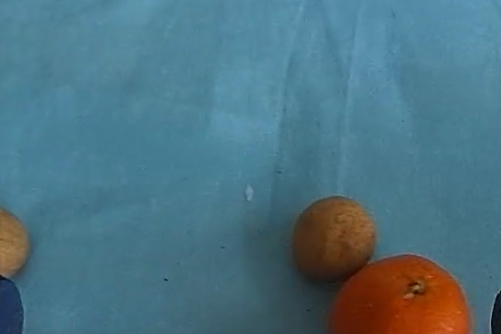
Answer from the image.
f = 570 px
Question: From which side should air be blown at the orange at x=399, y=317 to move it toward the photo's middle, left or right?
Answer: Right.

Question: To look directly at the small tan fruit at x=332, y=230, should a person sharing the camera's viewpoint turn right or left?
Answer: Right.

